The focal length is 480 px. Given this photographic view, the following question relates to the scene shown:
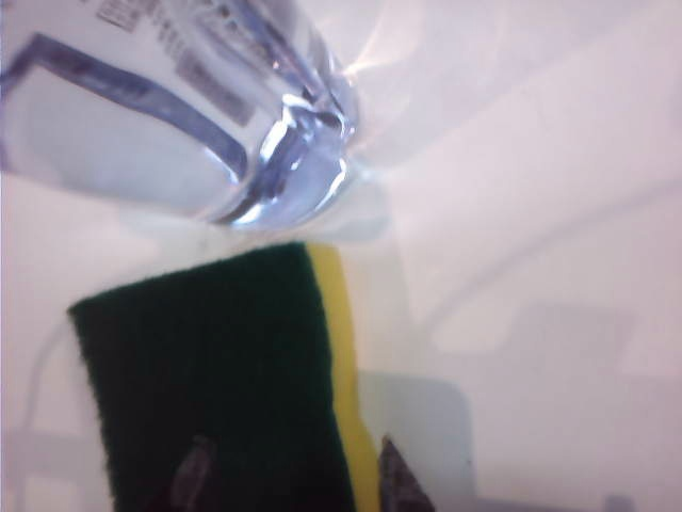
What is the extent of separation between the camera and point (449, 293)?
13.4 cm

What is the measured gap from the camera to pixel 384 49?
5.66 inches

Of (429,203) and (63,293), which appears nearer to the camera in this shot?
(429,203)

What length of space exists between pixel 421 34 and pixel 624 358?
103mm

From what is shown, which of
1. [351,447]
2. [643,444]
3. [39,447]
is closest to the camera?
[643,444]

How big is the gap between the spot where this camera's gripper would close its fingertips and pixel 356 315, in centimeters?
5.1

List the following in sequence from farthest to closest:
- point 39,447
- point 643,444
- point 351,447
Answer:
point 39,447
point 351,447
point 643,444

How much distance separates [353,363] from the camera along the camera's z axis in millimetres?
140

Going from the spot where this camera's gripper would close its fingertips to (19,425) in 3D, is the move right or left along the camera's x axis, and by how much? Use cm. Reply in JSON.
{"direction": "left", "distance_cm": 10.9}

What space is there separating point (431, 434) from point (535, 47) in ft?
0.357

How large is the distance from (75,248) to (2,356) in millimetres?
51

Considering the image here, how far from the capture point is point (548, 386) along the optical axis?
0.125 metres

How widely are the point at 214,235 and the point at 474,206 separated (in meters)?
0.081

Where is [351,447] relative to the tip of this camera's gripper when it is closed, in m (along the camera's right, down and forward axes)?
(0.010, 0.018, 0.044)

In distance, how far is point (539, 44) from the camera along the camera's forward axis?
131 millimetres

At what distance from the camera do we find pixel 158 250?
0.162 m

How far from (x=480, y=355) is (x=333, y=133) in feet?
0.233

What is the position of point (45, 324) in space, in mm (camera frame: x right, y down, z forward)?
(-107, 25, 173)

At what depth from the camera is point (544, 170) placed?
12.9cm

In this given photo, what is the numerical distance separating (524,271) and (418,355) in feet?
0.120

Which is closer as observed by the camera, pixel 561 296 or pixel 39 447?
pixel 561 296

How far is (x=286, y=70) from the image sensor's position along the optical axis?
10.0cm

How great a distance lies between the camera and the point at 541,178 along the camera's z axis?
129 millimetres

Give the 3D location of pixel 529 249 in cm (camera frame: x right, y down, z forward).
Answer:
(4.8, -0.1, 12.9)

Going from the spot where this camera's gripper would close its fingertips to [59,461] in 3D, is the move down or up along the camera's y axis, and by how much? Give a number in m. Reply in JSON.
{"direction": "down", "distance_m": 0.034}

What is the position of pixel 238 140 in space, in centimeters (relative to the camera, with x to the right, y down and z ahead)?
(-2.2, -2.3, 9.8)

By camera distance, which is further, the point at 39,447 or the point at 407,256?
the point at 39,447
